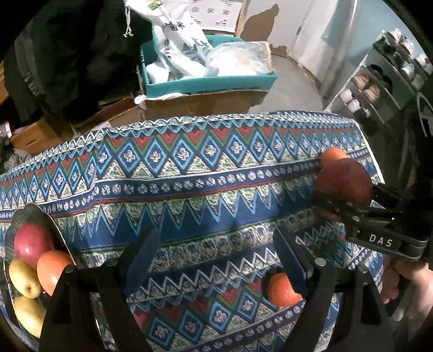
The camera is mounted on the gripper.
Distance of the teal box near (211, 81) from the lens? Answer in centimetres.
~32.8 centimetres.
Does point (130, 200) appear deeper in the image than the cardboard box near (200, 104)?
No.
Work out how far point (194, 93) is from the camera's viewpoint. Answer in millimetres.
~345 millimetres.
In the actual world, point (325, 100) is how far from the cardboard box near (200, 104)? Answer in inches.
~51.4 inches.
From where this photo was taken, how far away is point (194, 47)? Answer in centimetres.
~30.6 centimetres.
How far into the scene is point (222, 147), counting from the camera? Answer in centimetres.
~22.4 centimetres.
